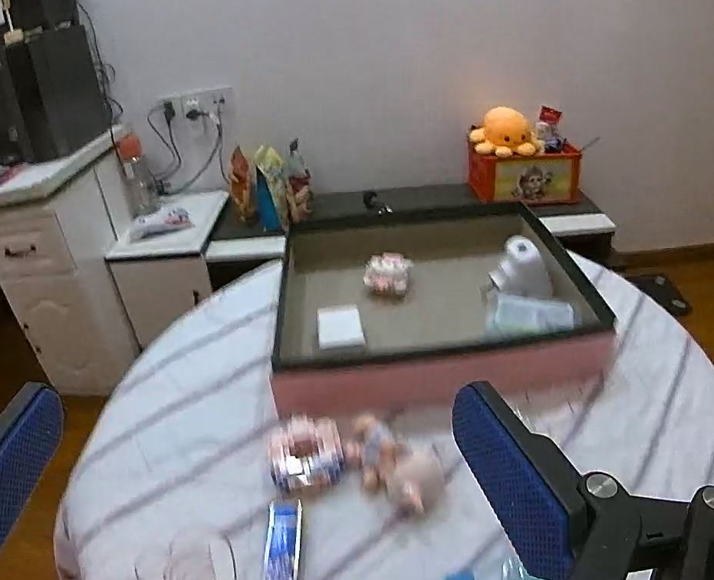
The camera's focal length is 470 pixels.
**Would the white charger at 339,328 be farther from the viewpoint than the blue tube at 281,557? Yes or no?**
yes

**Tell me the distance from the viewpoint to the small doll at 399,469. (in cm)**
approximately 28.6 cm

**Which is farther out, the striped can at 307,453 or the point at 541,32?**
the point at 541,32

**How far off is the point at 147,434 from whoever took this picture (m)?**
approximately 0.345 m

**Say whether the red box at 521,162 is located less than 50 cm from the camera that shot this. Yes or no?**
no

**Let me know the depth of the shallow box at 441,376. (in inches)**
approximately 13.9 in

